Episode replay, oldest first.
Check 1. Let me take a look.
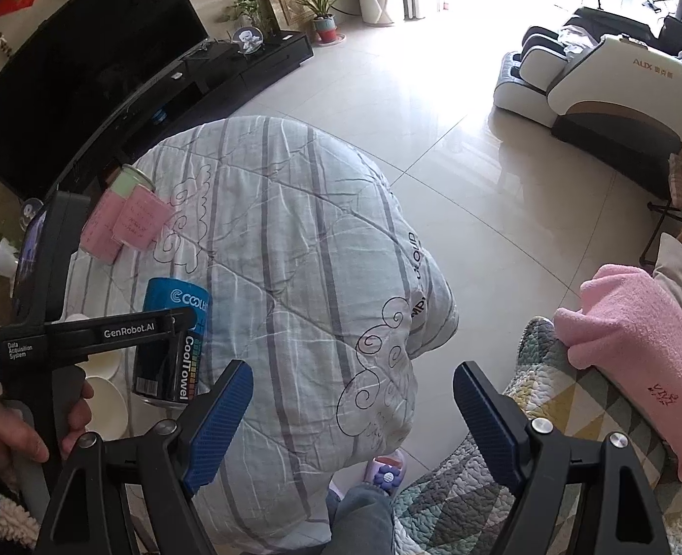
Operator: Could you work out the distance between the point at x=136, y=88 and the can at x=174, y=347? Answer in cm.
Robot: 186.1 cm
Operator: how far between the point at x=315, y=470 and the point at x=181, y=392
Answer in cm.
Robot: 13.2 cm
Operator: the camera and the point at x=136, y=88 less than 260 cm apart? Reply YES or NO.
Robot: YES
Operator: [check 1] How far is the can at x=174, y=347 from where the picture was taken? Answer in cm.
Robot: 22.6 cm
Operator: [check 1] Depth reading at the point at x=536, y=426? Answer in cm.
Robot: 6.7 cm
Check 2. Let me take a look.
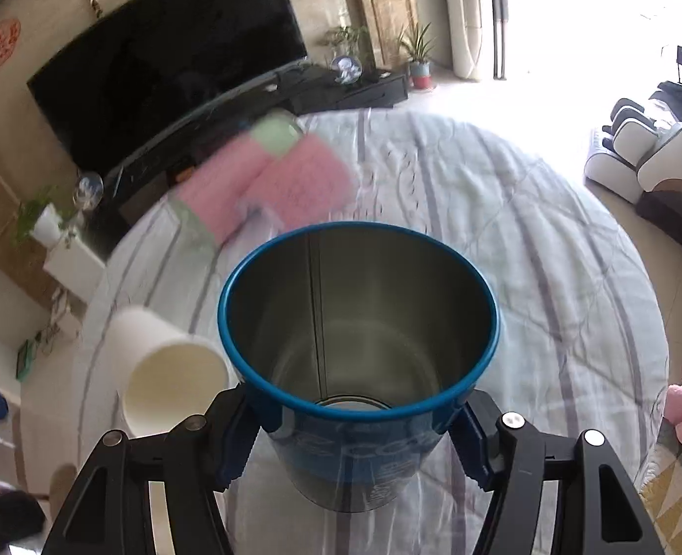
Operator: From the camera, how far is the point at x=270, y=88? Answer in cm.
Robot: 149.0 cm
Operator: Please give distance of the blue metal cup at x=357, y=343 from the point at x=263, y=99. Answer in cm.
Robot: 168.3 cm
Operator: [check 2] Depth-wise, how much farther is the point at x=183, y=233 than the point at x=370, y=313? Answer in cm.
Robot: 18.7 cm
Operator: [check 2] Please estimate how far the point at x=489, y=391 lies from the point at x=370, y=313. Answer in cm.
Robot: 9.7 cm
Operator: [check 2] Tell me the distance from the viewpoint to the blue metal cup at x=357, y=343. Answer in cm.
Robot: 11.3 cm
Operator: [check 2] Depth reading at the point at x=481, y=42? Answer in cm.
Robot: 167.8 cm
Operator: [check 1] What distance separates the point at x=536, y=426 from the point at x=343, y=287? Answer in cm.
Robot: 20.8 cm
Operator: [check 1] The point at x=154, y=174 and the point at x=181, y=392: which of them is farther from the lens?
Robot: The point at x=154, y=174
